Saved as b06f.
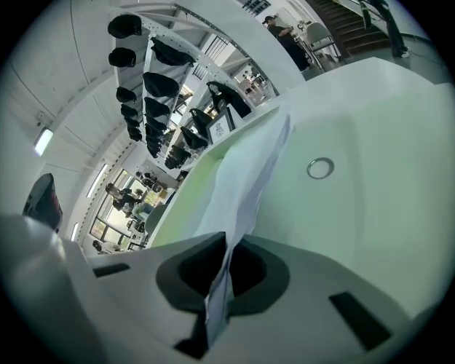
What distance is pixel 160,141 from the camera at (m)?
Around 1.315 m
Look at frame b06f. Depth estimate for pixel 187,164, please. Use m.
Around 1.548 m
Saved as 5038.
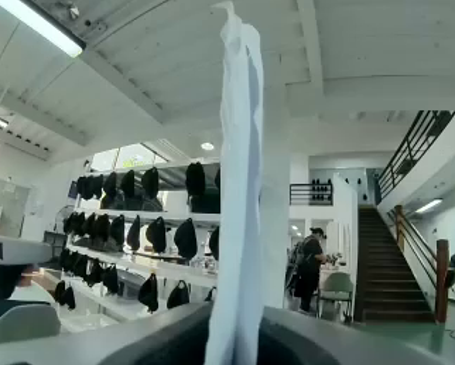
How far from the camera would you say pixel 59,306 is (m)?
Around 1.742 m
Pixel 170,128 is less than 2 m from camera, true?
No
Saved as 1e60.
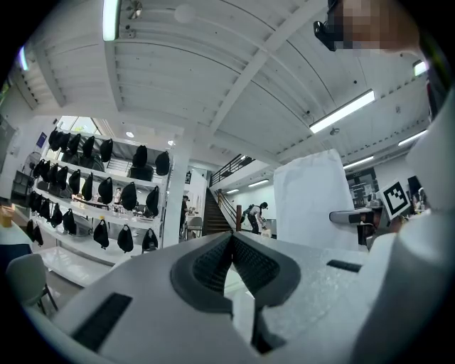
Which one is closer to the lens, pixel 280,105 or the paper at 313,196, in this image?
The paper at 313,196
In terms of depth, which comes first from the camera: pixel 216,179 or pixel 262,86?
Pixel 262,86
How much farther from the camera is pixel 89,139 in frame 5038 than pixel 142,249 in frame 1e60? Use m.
2.774 m
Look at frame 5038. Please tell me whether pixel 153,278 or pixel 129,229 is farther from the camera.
Pixel 129,229
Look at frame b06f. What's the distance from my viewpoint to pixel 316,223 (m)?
Around 0.075 m
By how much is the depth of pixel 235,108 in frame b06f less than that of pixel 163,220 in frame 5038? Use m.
1.061 m
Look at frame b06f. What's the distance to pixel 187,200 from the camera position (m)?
Around 0.211 m
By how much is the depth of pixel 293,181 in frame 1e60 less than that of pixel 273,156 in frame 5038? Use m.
1.539 m
